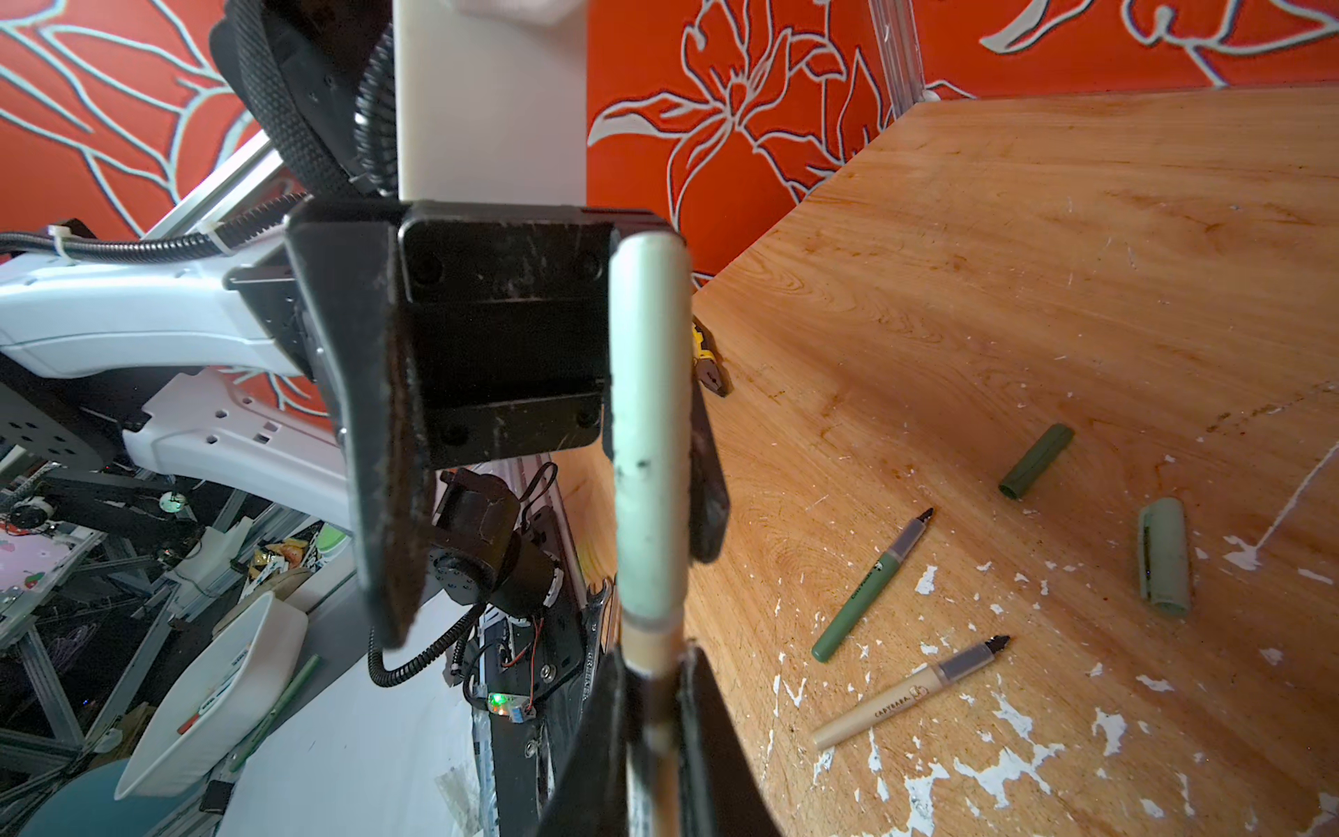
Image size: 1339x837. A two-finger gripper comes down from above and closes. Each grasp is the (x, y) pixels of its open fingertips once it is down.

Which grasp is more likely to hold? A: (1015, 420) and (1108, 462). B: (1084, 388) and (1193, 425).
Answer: A

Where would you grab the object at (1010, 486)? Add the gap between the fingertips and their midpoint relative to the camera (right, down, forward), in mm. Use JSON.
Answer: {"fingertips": [[1009, 451], [1066, 476]], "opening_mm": 34, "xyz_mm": [250, 36, 306]}

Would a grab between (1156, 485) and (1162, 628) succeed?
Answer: Yes

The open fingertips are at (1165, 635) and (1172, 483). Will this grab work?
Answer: Yes

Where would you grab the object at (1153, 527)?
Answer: [[1149, 484], [1179, 635]]

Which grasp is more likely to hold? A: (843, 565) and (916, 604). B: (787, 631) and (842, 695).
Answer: A

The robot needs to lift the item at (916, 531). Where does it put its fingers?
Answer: [[855, 570], [898, 602]]

